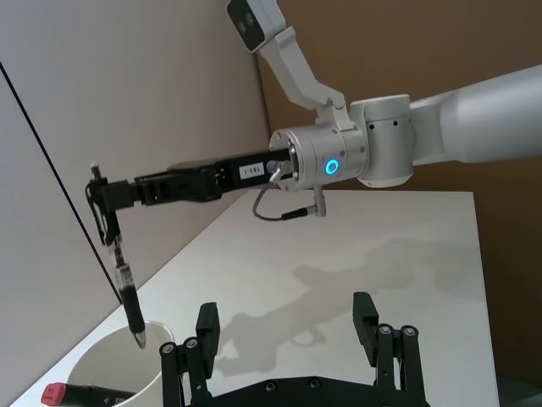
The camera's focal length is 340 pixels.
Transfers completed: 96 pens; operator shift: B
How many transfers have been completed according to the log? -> 96 pens
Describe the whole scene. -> A white robot arm with a black gripper reaches in from the right and holds a dark, pen-like object point down above a white round container. A dark marker with a red end rests in the container. The black jaws of another gripper show at the bottom edge of the view.
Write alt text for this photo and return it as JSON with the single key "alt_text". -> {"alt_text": "A robot arm with a glowing blue ring holds a pen-like object over a white round container, seen from above another black gripper."}
how far between the pen holder @ (114, 372) and the red-capped marker @ (61, 392)
Answer in a sentence. -> It comes to 9.0 cm.
Which of these two is further from the camera: the point at (401, 101), the point at (163, 108)? Tell me briefly. -> Looks like the point at (163, 108).
camera to the red-capped marker @ (61, 392) distance pls
Answer in a sentence. -> That's 22.4 cm.
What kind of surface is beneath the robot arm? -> A plain white tabletop
Tell me the distance from the camera to the pen holder @ (114, 372). Answer in a sentence. -> The pen holder @ (114, 372) sits about 30.8 cm away.
